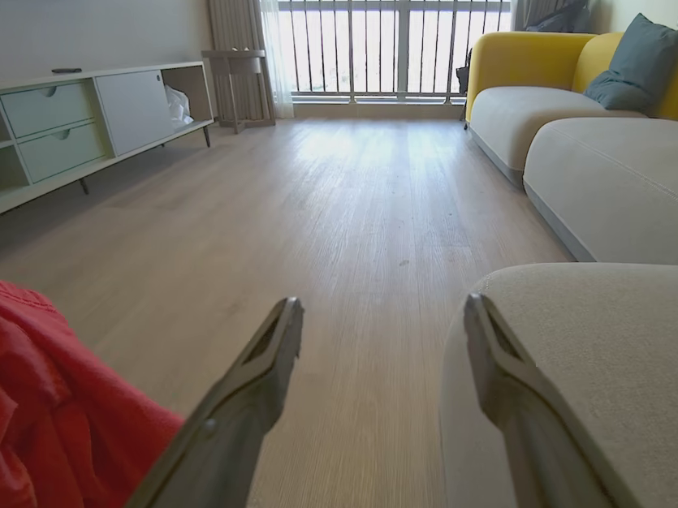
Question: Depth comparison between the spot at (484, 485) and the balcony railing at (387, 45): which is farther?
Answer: My answer is the balcony railing at (387, 45).

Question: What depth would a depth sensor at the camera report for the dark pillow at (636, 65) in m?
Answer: 1.43 m, roughly.

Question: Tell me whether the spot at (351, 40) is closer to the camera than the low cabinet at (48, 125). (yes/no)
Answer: no

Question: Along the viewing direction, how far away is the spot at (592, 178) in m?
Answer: The camera is 0.97 m from the spot at (592, 178).

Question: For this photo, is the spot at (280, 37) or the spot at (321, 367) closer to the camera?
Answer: The closer one is the spot at (321, 367).

